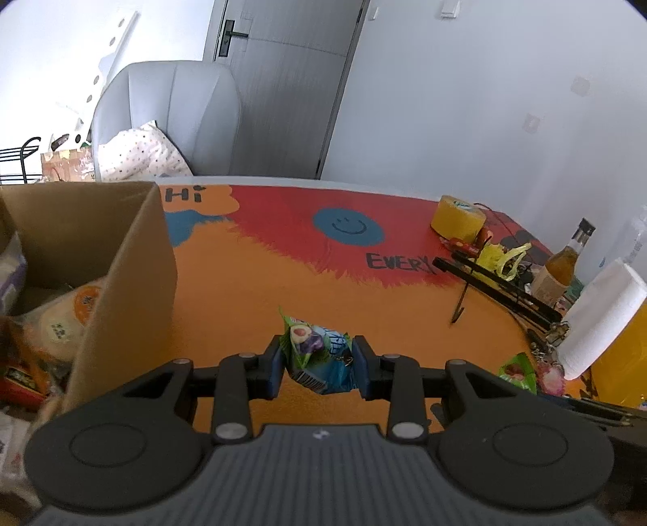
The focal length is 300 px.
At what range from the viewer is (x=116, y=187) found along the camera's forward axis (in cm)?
15.2

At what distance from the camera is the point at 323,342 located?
0.139 meters

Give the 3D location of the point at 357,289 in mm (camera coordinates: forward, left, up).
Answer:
(293, -36, -17)

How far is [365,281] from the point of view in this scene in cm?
30.5

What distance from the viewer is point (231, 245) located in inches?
11.78

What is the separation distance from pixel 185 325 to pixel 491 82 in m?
1.021

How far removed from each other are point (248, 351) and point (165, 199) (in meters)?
0.246

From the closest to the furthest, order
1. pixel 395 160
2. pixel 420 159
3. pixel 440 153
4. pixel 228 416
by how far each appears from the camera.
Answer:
pixel 228 416, pixel 440 153, pixel 420 159, pixel 395 160

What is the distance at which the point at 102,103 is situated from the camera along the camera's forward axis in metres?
0.599

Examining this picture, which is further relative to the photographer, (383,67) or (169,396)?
(383,67)

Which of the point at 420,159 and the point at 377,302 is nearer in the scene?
the point at 377,302

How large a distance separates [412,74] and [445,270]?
1.124 meters

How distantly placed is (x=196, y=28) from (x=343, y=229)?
5.420 ft

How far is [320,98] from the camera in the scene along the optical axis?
1.658 metres

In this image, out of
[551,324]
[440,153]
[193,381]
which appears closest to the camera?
[193,381]

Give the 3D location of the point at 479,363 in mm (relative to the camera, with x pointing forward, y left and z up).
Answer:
(249, -152, -87)

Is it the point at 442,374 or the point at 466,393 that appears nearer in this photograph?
the point at 466,393

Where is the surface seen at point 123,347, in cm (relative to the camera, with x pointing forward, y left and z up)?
(10.1, 8.1, -3.1)

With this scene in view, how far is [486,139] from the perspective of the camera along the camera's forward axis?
30.13 inches

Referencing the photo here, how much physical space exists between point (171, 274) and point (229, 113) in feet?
2.465

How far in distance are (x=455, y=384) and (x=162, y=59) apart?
74.10 inches

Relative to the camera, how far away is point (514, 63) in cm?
58.9

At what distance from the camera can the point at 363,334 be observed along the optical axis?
0.249 m
